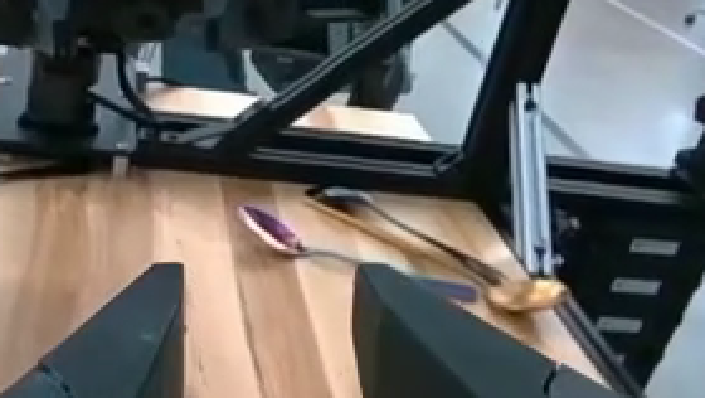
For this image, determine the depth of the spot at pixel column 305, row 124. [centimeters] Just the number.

76.6

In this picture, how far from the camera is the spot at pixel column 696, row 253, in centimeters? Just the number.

80.2

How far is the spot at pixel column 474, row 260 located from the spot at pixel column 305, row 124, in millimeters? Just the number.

218

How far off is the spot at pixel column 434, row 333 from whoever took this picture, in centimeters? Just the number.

8.6

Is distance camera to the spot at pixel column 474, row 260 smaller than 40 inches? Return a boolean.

true

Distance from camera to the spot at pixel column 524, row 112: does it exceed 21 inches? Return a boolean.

true

